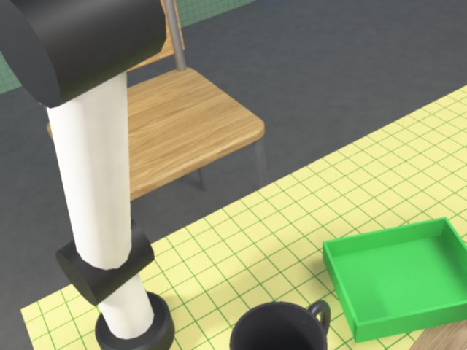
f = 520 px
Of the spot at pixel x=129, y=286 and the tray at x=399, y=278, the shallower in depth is the spot at pixel x=129, y=286.
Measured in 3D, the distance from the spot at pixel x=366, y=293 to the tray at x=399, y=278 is 4 cm.
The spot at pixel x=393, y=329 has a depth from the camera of 51 cm.
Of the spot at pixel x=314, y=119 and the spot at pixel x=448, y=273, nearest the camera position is the spot at pixel x=448, y=273.
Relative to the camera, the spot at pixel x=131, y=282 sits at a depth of 47 cm.
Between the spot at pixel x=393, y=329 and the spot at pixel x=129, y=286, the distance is 26 cm.
